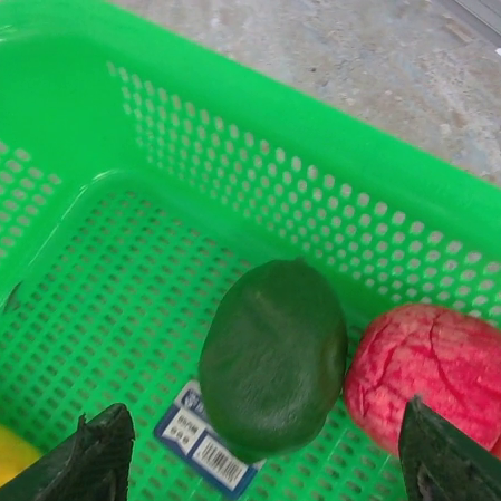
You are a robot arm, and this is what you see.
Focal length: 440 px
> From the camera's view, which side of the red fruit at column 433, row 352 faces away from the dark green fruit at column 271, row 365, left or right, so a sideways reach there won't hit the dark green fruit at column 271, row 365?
Right.
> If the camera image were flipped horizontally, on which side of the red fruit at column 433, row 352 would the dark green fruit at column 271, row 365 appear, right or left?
Right.
